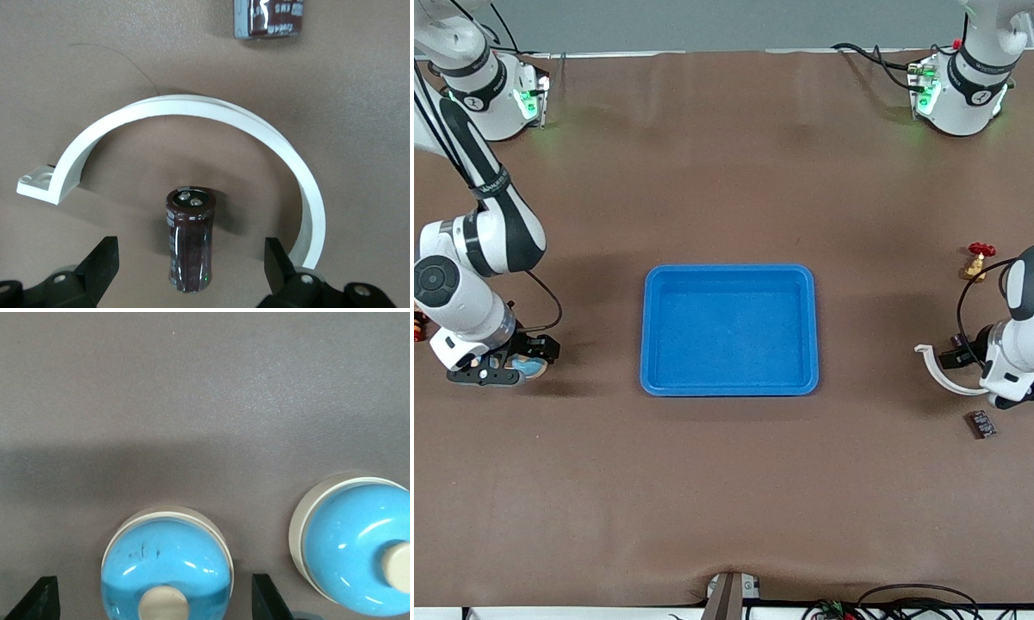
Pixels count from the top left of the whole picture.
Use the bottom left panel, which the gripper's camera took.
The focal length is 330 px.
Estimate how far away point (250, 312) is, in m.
0.157
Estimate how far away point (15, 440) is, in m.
0.164
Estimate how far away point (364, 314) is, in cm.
15.5
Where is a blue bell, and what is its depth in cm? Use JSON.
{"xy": [167, 582], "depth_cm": 12.4}
